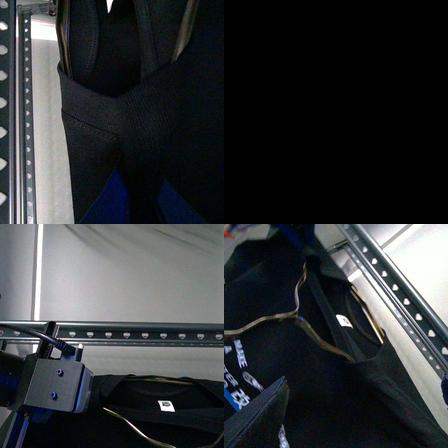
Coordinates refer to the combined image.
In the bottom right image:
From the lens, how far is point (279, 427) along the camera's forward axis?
90 mm

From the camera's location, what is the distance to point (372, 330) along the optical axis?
237 mm

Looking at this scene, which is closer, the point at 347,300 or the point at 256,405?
the point at 256,405

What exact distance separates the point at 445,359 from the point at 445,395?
1.301 ft

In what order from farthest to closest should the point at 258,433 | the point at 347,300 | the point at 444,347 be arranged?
the point at 444,347 → the point at 347,300 → the point at 258,433

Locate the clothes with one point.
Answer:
(336, 383)

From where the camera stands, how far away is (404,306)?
470mm

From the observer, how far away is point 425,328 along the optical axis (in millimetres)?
451

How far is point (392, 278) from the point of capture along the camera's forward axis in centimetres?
46.6

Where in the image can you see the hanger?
(415, 317)

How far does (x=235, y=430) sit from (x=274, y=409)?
0.020 metres

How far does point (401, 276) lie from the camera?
1.439ft

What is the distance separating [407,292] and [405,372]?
303 mm

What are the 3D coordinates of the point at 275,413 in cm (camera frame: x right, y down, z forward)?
(-2.8, 3.6, 8.6)

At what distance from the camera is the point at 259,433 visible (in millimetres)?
74

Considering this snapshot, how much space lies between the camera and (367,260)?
1.645 feet

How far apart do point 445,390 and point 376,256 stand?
461 mm

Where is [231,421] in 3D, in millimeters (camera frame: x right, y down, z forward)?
(-39, 32, 70)

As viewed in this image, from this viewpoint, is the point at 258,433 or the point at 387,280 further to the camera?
the point at 387,280
